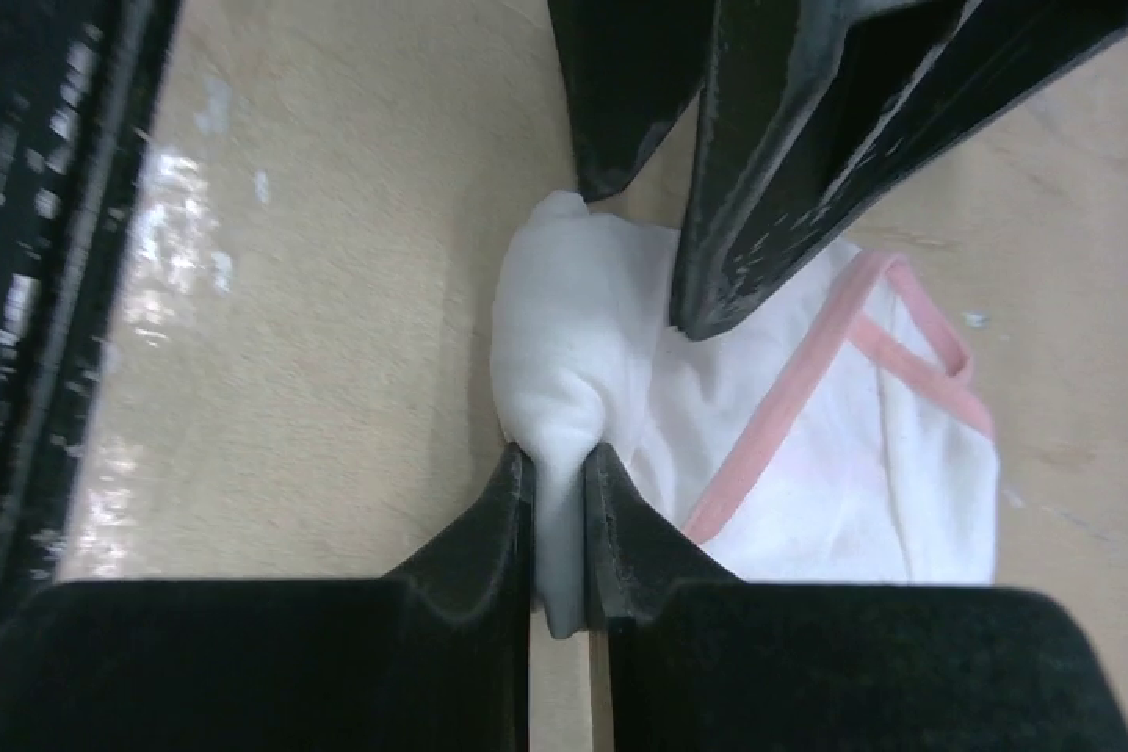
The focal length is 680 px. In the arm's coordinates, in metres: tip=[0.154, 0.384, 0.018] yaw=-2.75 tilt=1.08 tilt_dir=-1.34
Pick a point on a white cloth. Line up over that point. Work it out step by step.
White cloth: at (798, 431)
Where the gripper would land: (545, 460)
Gap right in the image: about 0.062 m
Gap up in the image: about 0.007 m
Image right, in the arm's axes = (cos(yaw), sin(yaw)) = (cos(-2.75), sin(-2.75)) = (-0.924, -0.382)
Image up, in the arm's axes = (-sin(yaw), cos(yaw)) = (0.382, -0.924)
Move = gap right * image right + gap up * image up = 0.062 * (-0.924, -0.382) + 0.007 * (0.382, -0.924) = (-0.055, -0.030) m
New position = tip + move = (0.154, 0.384) + (-0.055, -0.030) = (0.099, 0.354) m
Length of the move = sqrt((-0.055)^2 + (-0.030)^2) = 0.063 m
Already lined up (within 0.02 m)? 0.063 >= 0.02, so no
